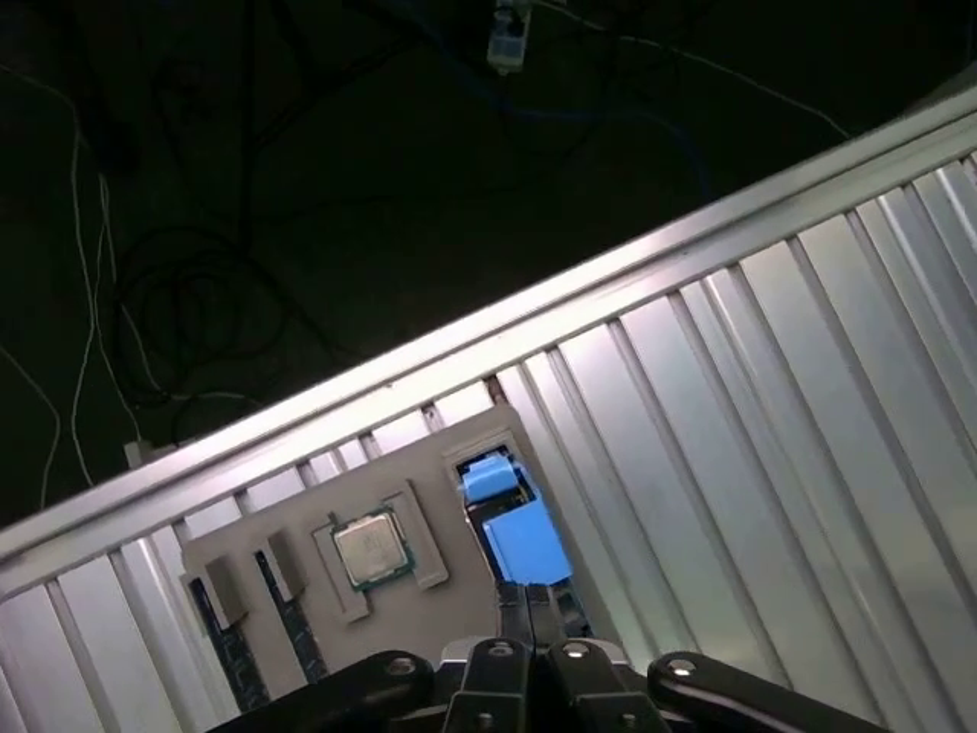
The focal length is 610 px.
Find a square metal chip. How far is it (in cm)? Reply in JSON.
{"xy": [374, 556], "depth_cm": 32.8}
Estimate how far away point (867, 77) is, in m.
1.247
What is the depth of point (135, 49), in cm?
123.1
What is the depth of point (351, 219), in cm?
121.1
